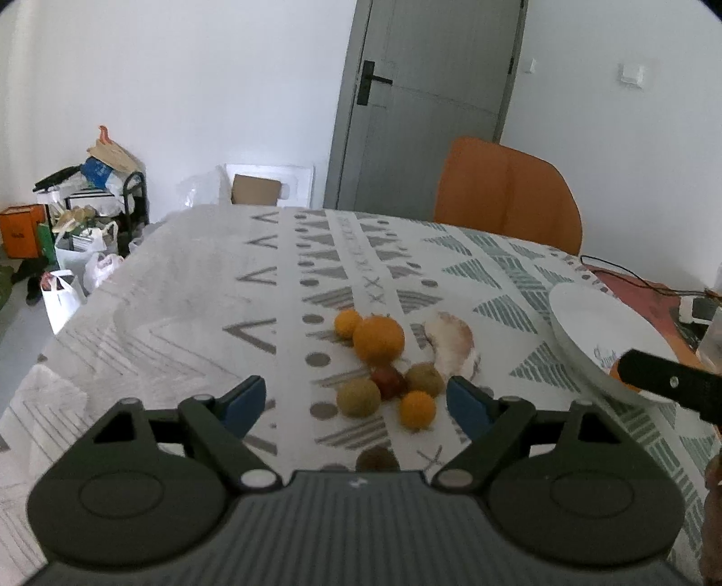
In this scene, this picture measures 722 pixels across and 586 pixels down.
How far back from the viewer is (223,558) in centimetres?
3.6

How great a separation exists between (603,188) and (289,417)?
1.27 m

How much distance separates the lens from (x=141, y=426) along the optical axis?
70mm

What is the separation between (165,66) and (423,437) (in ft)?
6.08

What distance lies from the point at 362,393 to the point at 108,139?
6.324ft

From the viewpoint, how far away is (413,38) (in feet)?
4.07

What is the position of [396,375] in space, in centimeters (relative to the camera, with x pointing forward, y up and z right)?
(22.5, -5.0, 2.6)

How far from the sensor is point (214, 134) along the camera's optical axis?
4.605ft

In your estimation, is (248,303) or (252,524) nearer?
(252,524)

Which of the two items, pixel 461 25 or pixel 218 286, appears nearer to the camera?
pixel 218 286

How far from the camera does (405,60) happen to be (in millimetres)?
1306

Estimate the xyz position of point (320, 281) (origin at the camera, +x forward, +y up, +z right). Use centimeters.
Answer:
(32.9, 2.0, -3.8)

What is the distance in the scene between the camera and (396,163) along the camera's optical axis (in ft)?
5.27

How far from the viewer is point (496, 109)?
1.47m

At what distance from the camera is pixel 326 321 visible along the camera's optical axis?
286 millimetres

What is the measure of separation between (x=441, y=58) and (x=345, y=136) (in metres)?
0.65

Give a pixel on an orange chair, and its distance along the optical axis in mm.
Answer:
(508,196), 805 mm

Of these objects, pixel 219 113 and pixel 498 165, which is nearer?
pixel 498 165

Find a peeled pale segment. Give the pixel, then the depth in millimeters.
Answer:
[452, 348], 265 millimeters
